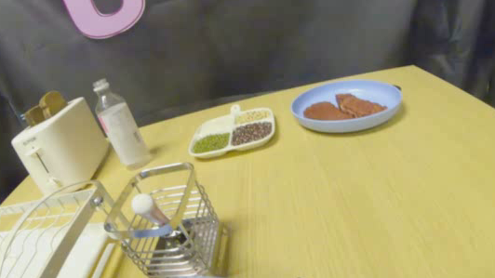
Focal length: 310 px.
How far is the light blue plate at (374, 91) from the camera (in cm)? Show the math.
Actual size: about 18.8 cm
Edges: (292, 112), (401, 100)
Size in the image = sqrt((401 - 292)^2 + (112 - 100)^2) = 110 px
Depth = focal length * actual size / size in the image = 310 * 18.8 / 110 = 53.0 cm
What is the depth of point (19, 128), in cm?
78.2
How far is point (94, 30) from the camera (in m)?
0.67
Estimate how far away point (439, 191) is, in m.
0.30
